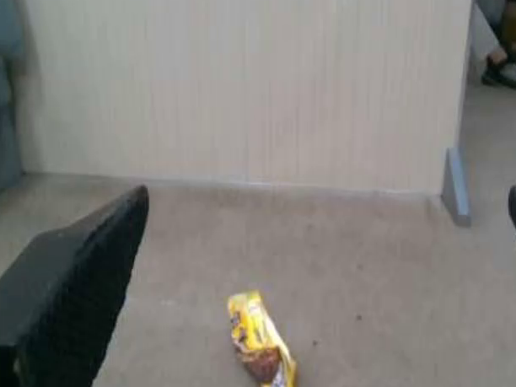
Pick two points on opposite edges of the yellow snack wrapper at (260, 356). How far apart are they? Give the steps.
Actual size ≈ 6.8 cm
Edge pixels: (244, 365), (285, 344)
Size in pixels = √((285 − 244)² + (365 − 344)²) = 46 px
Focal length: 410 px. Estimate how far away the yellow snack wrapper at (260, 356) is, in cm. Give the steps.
Depth = focal length × actual size ÷ size in pixels = 410 × 6.8 ÷ 46 = 60.6 cm
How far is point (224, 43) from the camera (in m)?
1.069
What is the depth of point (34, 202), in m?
1.099
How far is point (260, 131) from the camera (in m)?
1.147
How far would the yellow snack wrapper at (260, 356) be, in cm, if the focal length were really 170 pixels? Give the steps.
Depth = focal length × actual size ÷ size in pixels = 170 × 6.8 ÷ 46 = 25.1 cm
